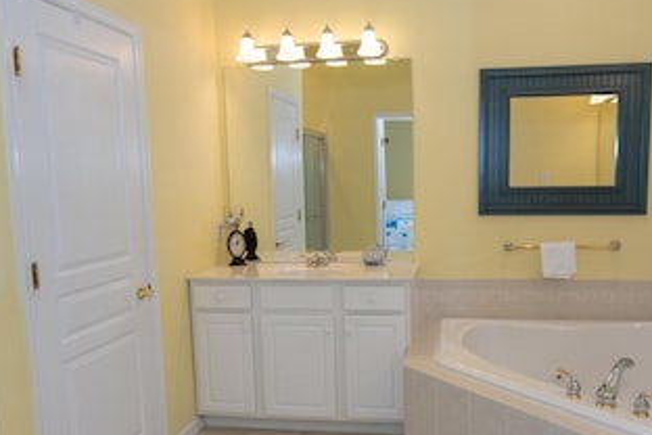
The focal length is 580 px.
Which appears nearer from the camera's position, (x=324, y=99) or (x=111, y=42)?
(x=111, y=42)

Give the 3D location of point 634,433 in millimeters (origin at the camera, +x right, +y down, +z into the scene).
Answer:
(1002, 703, 1799)

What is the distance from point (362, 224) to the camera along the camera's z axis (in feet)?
11.3

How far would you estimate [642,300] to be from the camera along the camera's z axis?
3062 millimetres

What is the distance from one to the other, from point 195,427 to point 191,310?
25.4 inches

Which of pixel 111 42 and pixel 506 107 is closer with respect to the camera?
pixel 111 42

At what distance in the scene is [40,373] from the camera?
6.72 feet

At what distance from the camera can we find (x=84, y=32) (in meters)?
2.35

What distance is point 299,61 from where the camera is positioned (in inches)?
132

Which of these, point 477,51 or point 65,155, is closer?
point 65,155

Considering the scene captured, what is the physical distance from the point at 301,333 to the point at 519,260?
128cm

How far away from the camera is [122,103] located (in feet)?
8.49

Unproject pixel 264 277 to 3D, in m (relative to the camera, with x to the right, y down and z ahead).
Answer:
(-0.32, 0.32, 3.11)

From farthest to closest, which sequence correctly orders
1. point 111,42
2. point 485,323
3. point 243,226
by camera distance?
point 243,226
point 485,323
point 111,42

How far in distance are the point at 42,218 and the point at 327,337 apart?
149 cm

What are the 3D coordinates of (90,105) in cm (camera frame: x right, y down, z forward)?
(-91, -43, 238)

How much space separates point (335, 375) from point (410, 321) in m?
0.49

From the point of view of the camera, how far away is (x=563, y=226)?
10.3 feet

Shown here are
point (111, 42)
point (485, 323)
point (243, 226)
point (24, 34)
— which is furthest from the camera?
point (243, 226)

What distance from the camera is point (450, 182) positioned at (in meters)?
3.27

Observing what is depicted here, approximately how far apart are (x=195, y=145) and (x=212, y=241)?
0.57 m

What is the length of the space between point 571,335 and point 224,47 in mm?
2546

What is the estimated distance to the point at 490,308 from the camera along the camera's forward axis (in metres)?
3.24
